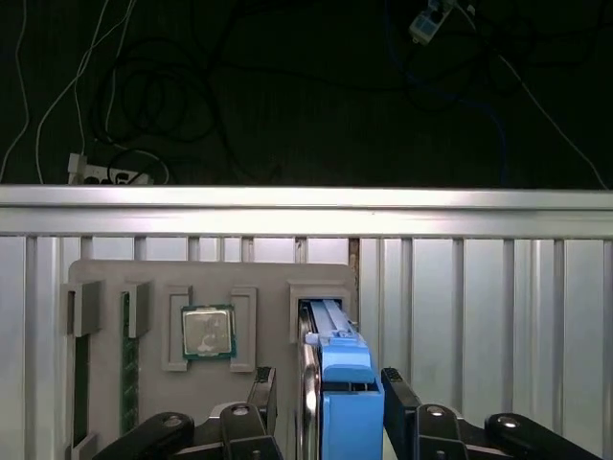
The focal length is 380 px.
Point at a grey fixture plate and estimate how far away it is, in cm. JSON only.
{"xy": [268, 278], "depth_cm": 27.5}
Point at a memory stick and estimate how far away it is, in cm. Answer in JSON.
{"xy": [128, 363], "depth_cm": 25.5}
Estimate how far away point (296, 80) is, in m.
1.120
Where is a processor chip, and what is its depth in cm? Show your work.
Location: (209, 333)
Edges: (182, 333), (234, 330)
Size in the image = √((234 - 182)² + (333 - 330)²) = 52 px
True size ≈ 3.6 cm
Distance = focal length · true size / size in the image = 380 · 3.6 / 52 = 26.3 cm
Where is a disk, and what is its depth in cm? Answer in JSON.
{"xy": [347, 383], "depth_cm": 12.9}
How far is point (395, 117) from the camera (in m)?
1.133
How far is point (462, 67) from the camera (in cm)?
113.8
